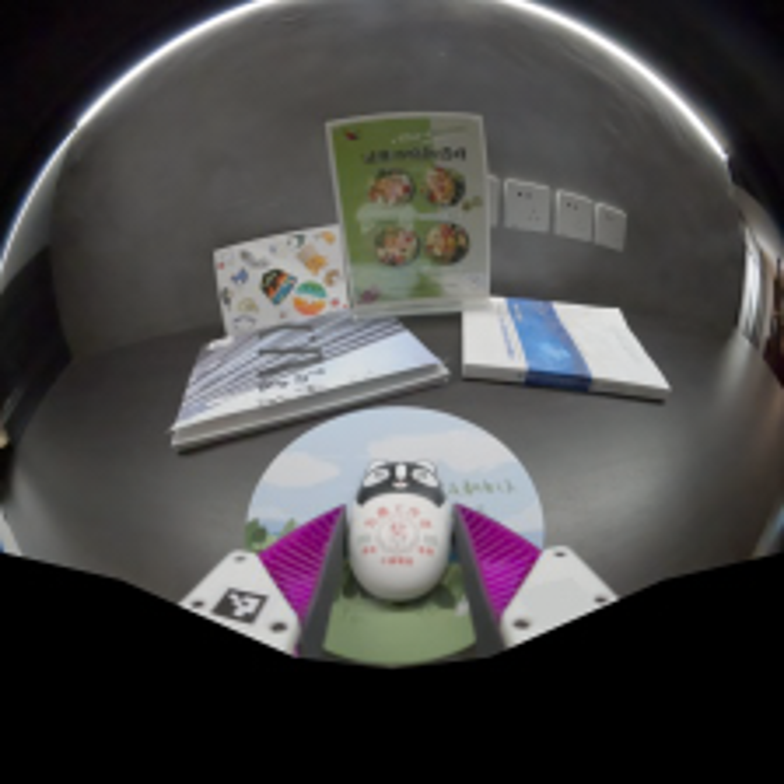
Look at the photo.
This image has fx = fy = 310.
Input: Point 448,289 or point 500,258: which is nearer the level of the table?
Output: Point 448,289
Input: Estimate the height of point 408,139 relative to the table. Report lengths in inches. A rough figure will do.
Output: 11 inches
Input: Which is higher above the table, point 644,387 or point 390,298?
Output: Point 390,298
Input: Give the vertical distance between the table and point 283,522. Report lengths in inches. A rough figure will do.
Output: 0 inches
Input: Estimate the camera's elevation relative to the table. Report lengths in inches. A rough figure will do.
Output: 8 inches
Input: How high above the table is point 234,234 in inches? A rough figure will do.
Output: 7 inches
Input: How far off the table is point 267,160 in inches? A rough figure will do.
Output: 11 inches
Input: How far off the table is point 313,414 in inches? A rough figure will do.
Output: 0 inches
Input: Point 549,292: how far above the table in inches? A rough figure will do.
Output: 1 inch
